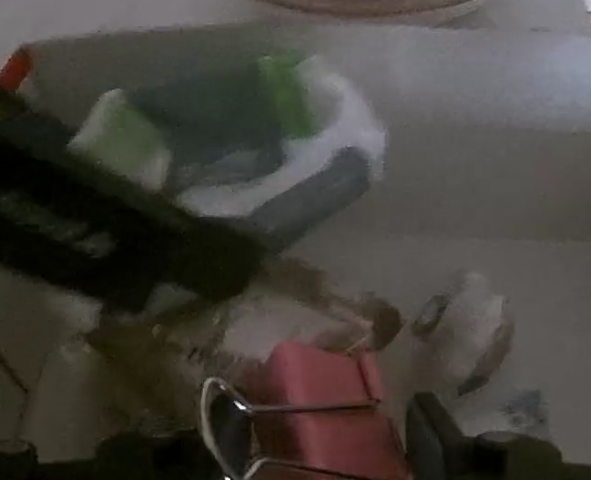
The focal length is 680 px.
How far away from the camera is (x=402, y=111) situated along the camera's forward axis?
0.771ft

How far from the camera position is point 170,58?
0.233 metres

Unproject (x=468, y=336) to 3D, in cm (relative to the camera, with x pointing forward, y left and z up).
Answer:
(21.2, -5.5, -3.1)

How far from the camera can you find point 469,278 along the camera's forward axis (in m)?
0.225

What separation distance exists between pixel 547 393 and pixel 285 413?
141 millimetres

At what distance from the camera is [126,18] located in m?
0.461

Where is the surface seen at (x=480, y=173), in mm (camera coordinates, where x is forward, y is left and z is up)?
(249, -69, 25)

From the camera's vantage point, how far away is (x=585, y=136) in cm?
22.7

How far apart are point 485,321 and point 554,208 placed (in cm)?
6.9

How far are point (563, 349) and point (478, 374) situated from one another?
0.045 metres

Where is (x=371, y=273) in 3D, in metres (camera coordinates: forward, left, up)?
(0.268, -0.030, -0.013)

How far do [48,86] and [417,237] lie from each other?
0.159m

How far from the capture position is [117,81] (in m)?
0.241

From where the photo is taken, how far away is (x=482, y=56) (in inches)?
8.44

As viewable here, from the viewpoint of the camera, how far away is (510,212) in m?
0.261

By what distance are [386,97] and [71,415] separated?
0.535 ft

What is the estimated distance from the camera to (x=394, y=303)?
258 mm

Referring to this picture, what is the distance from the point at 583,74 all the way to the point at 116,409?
0.202m
